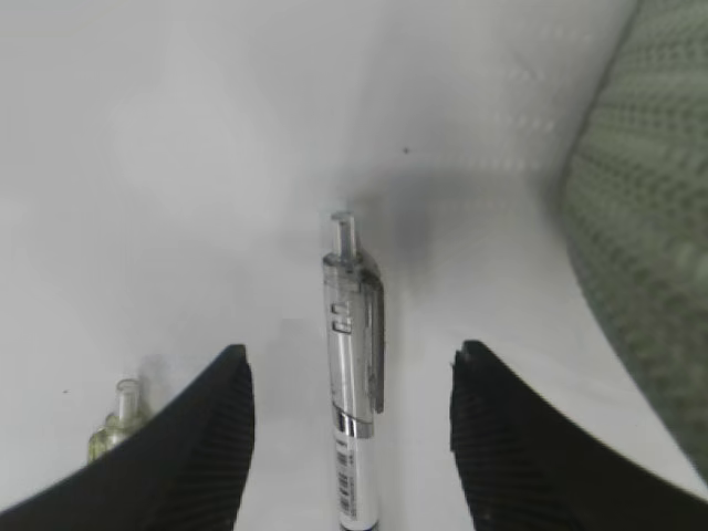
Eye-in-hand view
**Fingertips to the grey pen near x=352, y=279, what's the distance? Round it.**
1 in

